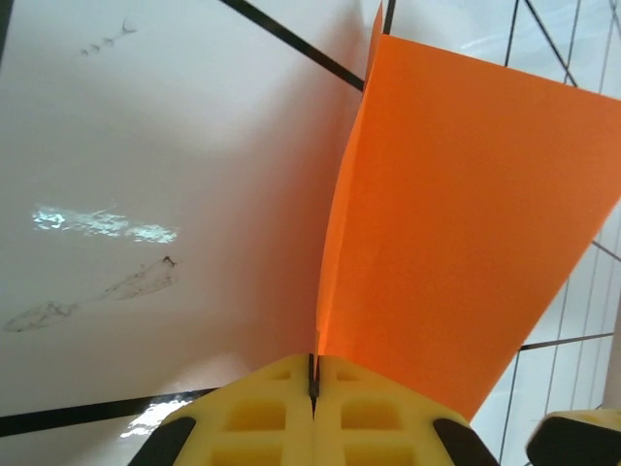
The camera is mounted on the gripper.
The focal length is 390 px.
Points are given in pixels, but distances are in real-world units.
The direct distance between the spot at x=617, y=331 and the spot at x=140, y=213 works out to 67 centimeters.
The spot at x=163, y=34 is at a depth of 8 centimeters.
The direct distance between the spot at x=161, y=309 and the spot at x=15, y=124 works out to 5 centimeters.
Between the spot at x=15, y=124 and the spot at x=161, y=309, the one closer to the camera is the spot at x=15, y=124.
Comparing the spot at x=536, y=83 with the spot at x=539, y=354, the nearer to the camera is the spot at x=536, y=83.
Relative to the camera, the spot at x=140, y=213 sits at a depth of 8 centimeters.
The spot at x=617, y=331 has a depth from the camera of 54 centimeters.
